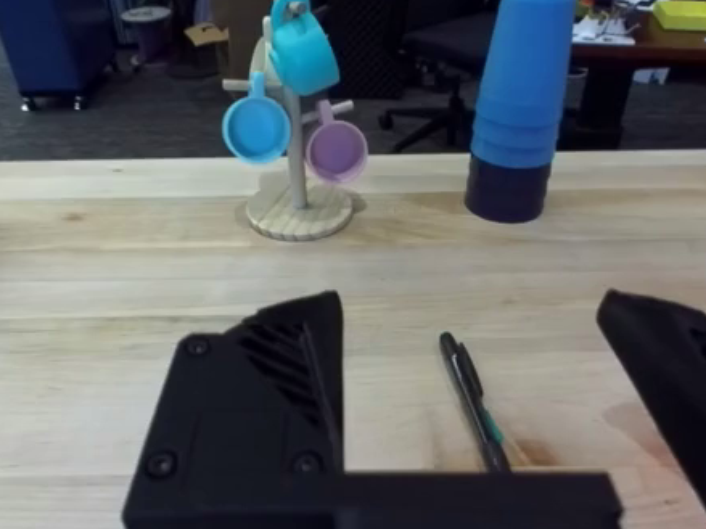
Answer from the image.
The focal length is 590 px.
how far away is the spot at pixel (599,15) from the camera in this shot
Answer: 137.9 cm
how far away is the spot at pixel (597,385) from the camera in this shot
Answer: 39.1 cm
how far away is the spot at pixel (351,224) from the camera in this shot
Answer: 54.9 cm
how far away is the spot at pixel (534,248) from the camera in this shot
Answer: 51.7 cm
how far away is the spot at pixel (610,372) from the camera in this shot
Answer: 40.0 cm
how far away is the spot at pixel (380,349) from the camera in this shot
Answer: 41.7 cm
